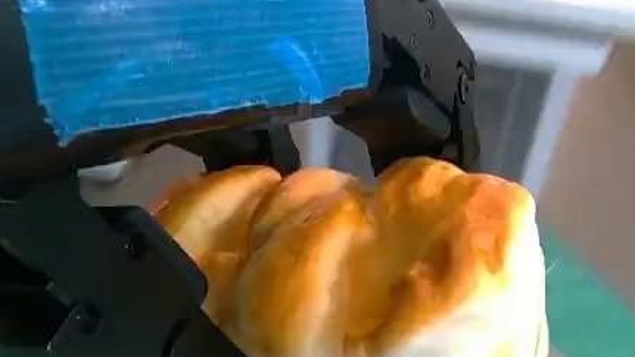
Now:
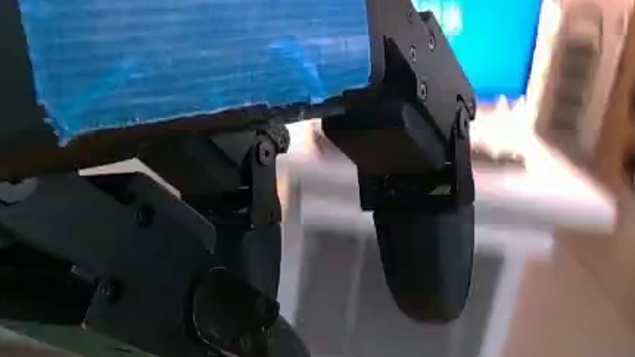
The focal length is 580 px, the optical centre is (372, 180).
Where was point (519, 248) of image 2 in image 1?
[569, 61]
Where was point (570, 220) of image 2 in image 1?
[630, 31]
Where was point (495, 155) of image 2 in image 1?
out of view
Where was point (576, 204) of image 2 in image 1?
out of view
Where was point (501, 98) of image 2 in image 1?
out of view
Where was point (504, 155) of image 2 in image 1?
out of view
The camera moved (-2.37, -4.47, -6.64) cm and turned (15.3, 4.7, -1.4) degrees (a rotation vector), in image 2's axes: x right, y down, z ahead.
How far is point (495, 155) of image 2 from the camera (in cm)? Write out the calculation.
Match in image 1: out of view, so can't triangulate
Estimated depth ≈ 119.4 cm
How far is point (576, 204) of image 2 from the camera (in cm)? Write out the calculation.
Match in image 1: out of view, so can't triangulate
Estimated depth ≈ 103.0 cm
